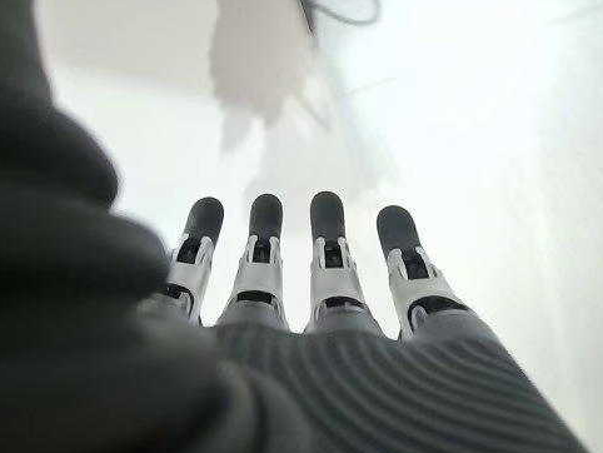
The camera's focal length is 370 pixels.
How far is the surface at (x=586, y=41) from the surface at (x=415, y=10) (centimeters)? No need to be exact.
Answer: 21
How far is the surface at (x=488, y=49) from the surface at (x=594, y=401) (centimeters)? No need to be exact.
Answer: 66
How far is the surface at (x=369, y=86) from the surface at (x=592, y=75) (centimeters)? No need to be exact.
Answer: 28
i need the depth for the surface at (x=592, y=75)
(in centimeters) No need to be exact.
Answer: 51
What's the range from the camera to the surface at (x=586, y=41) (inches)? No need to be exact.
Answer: 19
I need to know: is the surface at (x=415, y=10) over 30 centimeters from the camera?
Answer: Yes.
